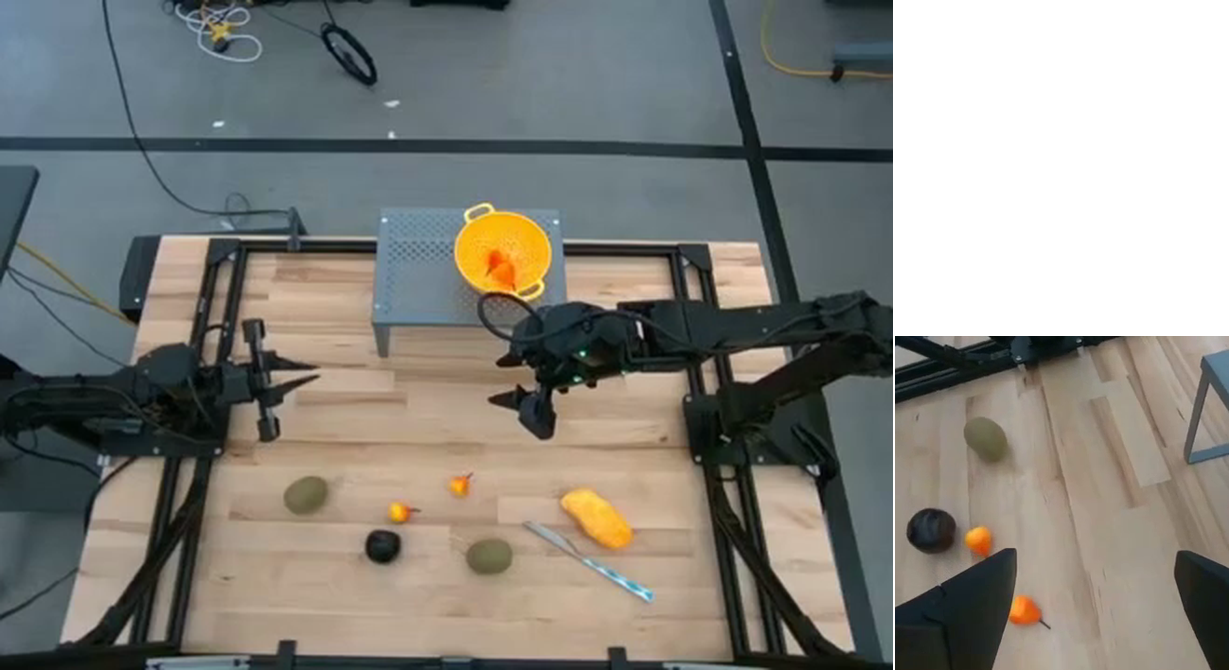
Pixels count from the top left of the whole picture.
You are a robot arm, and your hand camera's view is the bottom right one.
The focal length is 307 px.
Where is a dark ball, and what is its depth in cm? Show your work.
Position in the image: (931, 529)
Edges: (931, 508), (931, 553)
Size in the image = 553 - 508 = 45 px
Real size ≈ 5.5 cm
Depth = focal length * real size / size in the image = 307 * 5.5 / 45 = 37.5 cm
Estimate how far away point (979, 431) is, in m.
0.430
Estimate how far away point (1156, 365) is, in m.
0.493
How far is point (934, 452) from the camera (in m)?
0.491
